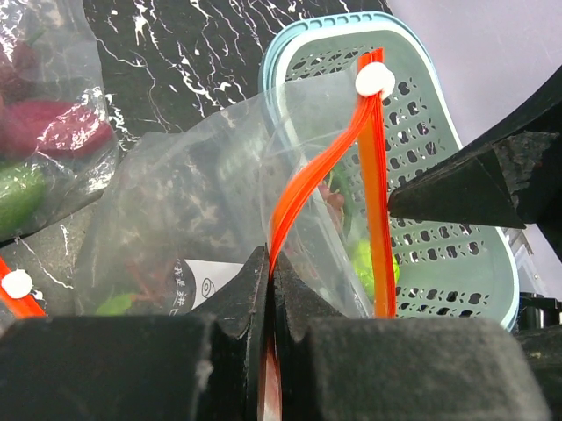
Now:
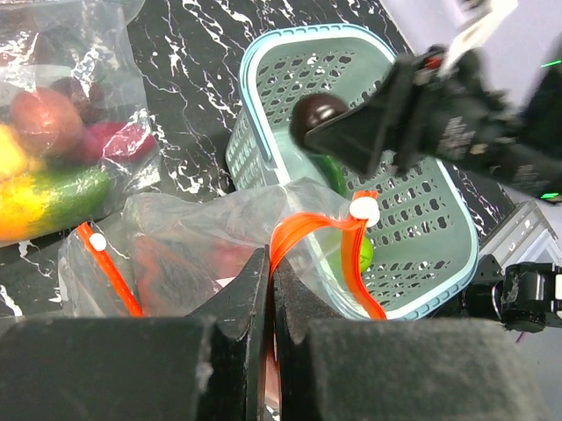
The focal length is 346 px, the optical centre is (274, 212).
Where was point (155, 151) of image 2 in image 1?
[112, 144]
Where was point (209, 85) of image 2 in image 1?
[184, 61]
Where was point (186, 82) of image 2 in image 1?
[155, 55]
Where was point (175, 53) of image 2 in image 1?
[141, 14]
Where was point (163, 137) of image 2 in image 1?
[122, 124]
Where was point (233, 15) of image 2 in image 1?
out of view
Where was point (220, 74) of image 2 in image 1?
[199, 49]
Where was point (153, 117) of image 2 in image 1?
[109, 96]
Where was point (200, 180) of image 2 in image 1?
[169, 183]
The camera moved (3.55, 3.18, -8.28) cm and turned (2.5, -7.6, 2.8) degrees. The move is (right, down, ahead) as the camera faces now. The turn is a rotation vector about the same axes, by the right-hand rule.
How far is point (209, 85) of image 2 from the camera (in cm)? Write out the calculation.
Same point in image 1: (184, 61)
Lens distortion: small
Without the rotation = (184, 61) rotated by (-2.5, 7.6, -2.8) degrees = (226, 86)
Parallax in x = 226 - 209 = 17 px
Pixels from centre = 226 - 274 = -48 px
Depth = (focal length * move right - pixels from centre * move ahead) / parallax = (346 * 3.55 - (-48) * (-8.28)) / 17 = (1228.3 - 397.44) / 17 = 830.86 / 17 = 48.9 cm
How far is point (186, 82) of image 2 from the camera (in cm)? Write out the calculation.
Same point in image 1: (155, 55)
Lens distortion: small
Without the rotation = (155, 55) rotated by (-2.5, 7.6, -2.8) degrees = (199, 83)
Parallax in x = 199 - 186 = 13 px
Pixels from centre = 199 - 274 = -75 px
Depth = (focal length * move right - pixels from centre * move ahead) / parallax = (346 * 3.55 - (-75) * (-8.28)) / 13 = (1228.3 - 621) / 13 = 607.3 / 13 = 46.7 cm
